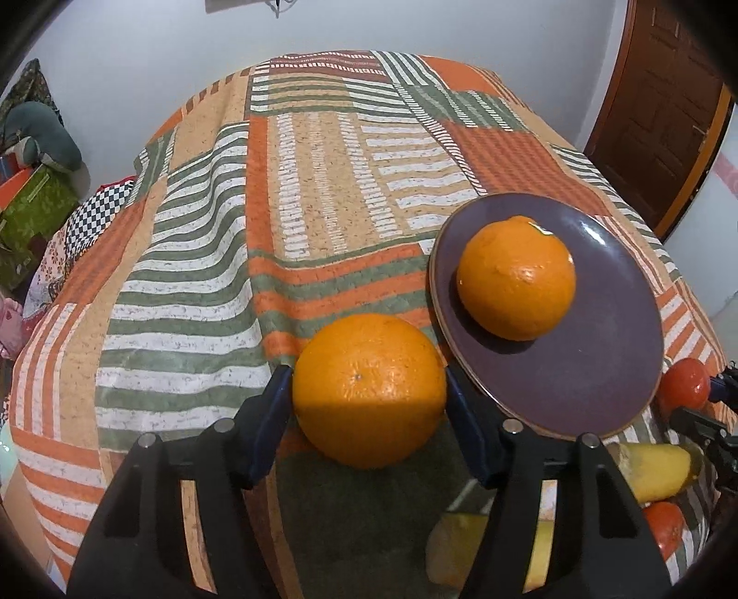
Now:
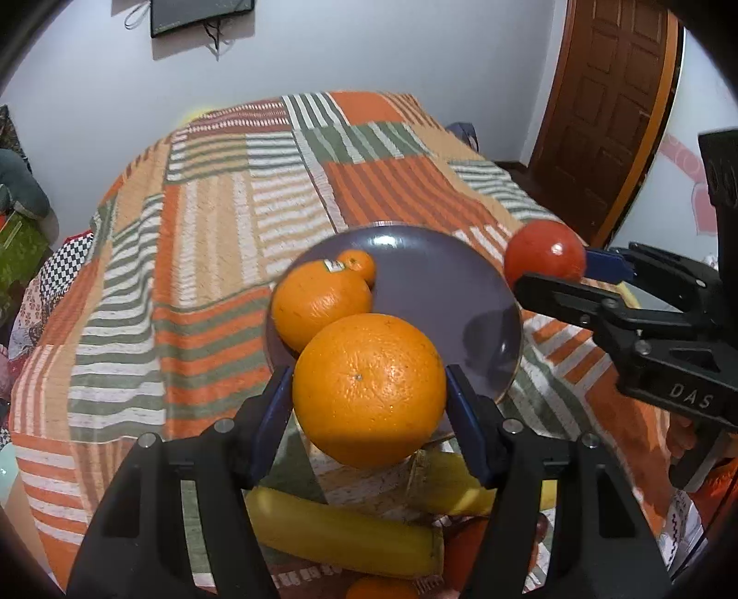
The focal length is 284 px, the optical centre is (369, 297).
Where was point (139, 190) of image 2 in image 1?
[207, 123]
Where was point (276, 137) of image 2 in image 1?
[376, 85]
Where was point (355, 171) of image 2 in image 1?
[472, 135]
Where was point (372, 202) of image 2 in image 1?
[500, 169]
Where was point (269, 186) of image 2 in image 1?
[383, 133]
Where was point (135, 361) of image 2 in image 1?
[209, 332]
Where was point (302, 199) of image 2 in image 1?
[427, 152]
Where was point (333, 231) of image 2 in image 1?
[476, 193]
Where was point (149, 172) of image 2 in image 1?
[222, 103]
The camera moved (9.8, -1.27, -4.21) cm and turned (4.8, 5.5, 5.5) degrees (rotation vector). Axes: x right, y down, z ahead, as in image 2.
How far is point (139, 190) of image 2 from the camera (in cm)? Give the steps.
Same point in image 1: (207, 123)
Lens distortion: too large to triangulate
Depth by eye ~ 28.6 cm
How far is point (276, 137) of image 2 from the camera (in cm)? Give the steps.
Same point in image 1: (376, 85)
Lens distortion: too large to triangulate
Depth by eye ~ 37.8 cm
